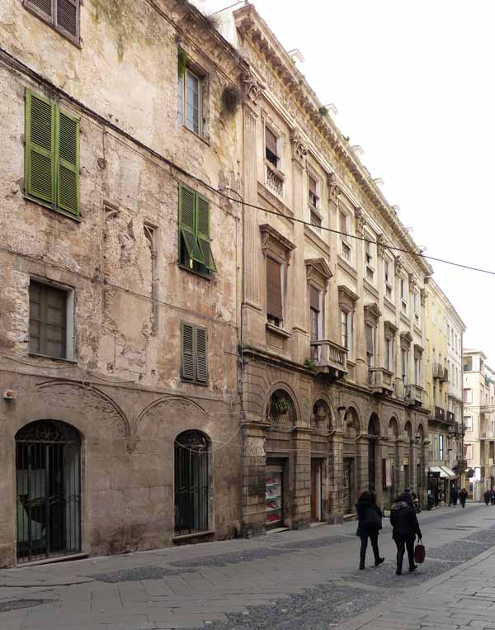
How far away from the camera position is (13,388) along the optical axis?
12.2 metres

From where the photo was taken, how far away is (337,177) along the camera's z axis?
94.1 ft

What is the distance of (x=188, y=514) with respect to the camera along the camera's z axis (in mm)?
17141

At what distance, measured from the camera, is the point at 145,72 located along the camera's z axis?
645 inches

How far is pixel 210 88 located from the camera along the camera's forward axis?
19266mm

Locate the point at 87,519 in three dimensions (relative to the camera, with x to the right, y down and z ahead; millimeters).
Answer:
(-2807, 3598, 13602)

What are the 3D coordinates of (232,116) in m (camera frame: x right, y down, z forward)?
(-0.40, -5.19, 20.19)

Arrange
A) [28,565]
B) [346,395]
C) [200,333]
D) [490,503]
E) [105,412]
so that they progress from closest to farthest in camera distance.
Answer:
[28,565] < [105,412] < [200,333] < [346,395] < [490,503]

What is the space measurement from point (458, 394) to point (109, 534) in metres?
50.5

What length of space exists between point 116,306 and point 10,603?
6.70m

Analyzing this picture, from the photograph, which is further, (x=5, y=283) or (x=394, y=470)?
(x=394, y=470)

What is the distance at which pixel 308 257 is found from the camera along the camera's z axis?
25062 mm

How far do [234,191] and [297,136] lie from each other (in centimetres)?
565

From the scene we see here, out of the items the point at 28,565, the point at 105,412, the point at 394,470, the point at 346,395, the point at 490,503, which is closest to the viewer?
the point at 28,565

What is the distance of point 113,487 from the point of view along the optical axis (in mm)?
14359

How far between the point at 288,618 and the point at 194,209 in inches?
428

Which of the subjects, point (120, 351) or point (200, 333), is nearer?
point (120, 351)

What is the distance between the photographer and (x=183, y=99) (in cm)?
1811

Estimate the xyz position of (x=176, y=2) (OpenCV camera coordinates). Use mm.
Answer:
(-1590, -7030, 17438)

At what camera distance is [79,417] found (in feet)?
44.6

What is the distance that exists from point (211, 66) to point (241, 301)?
5939 millimetres

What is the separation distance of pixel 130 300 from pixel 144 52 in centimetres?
540

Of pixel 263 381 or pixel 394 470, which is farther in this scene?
pixel 394 470
